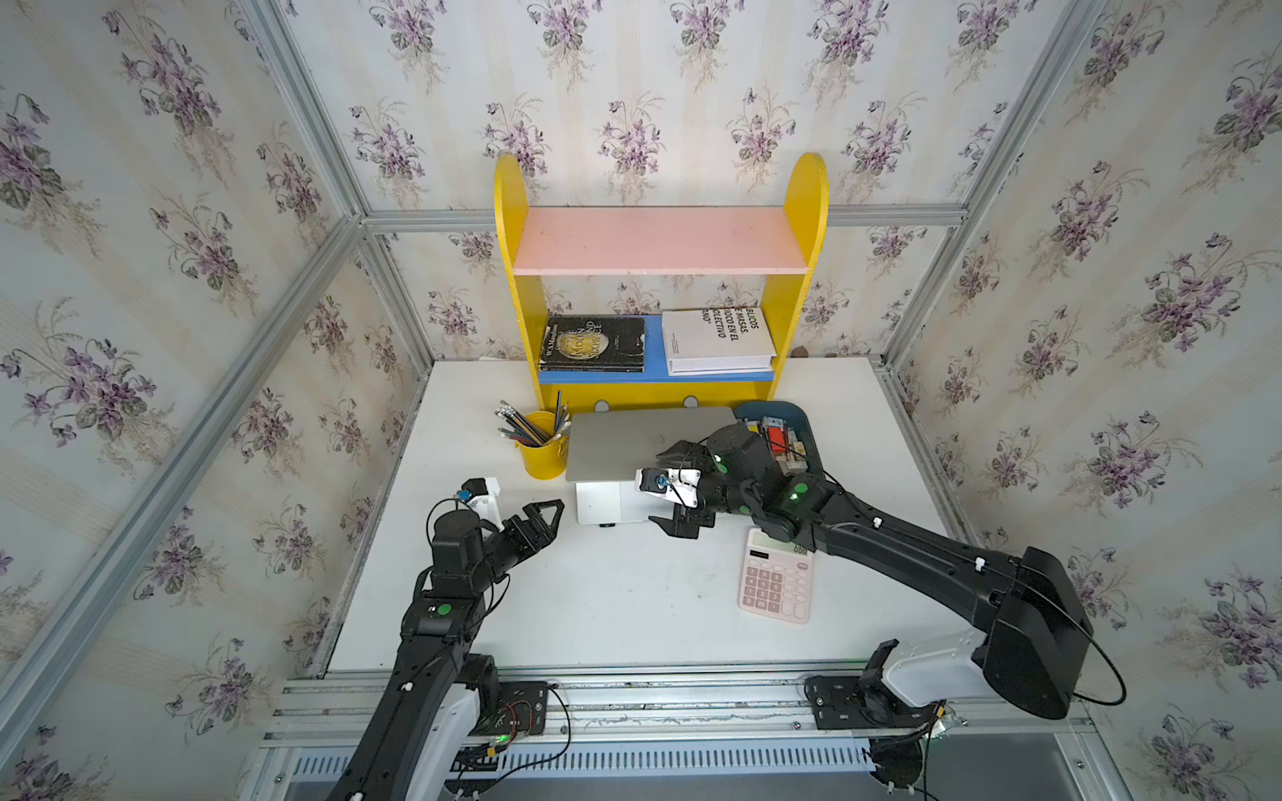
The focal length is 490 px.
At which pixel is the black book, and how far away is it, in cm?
(616, 344), 103.6 cm
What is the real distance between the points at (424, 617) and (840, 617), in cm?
66.3
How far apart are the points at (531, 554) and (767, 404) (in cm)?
61.4
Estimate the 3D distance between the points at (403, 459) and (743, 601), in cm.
74.9
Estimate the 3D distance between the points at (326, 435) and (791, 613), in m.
0.887
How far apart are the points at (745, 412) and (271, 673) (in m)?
0.927
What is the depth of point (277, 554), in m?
0.767
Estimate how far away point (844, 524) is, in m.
0.529
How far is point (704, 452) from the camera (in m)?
0.750
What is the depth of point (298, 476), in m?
0.816
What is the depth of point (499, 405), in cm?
92.5
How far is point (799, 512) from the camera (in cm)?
55.9
